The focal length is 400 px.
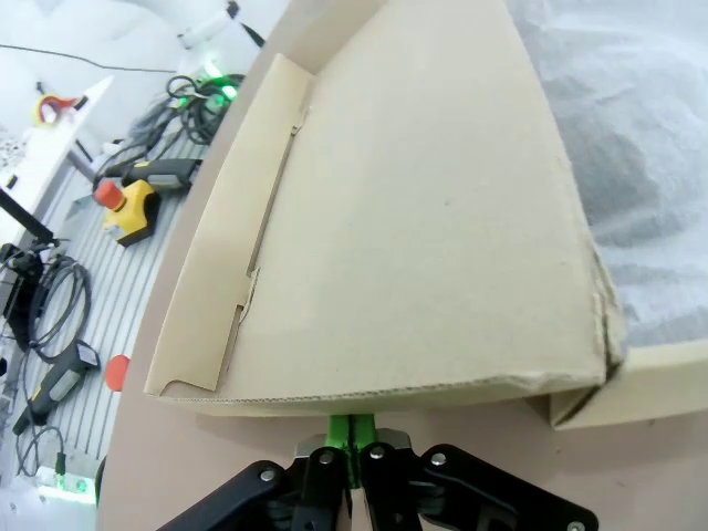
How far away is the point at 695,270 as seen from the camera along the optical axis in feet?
0.312

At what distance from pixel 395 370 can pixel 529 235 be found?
5.3 cm

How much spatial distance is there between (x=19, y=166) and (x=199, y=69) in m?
0.741

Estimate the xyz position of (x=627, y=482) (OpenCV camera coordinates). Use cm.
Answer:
(13.3, 10.0, 14.4)

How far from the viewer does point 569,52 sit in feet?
0.548

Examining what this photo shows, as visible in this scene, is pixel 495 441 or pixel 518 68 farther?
pixel 495 441

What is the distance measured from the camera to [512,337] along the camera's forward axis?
88 millimetres

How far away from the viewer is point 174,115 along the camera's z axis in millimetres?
636

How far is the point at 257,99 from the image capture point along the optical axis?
1.004 feet

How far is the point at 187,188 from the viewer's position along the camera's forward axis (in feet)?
1.917

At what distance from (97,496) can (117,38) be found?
7.936 ft

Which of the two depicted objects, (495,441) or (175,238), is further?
(175,238)

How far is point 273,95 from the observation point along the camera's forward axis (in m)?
0.319

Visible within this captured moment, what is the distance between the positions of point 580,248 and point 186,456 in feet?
0.837

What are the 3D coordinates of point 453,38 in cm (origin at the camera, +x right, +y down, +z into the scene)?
(4.8, -11.6, 16.7)

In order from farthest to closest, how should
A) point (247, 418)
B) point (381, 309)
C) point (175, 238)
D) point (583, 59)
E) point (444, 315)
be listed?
point (175, 238) > point (247, 418) > point (583, 59) > point (381, 309) > point (444, 315)

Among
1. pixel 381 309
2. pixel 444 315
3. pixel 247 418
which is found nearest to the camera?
pixel 444 315

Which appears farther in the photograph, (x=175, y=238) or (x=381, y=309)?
(x=175, y=238)

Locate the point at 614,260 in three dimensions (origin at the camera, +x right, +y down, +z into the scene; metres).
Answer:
(0.100, -0.006, 0.131)

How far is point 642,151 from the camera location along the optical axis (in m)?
0.131

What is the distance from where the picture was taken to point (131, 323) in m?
0.515

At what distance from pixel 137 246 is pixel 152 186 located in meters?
0.102

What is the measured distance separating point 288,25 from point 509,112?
50.0 cm
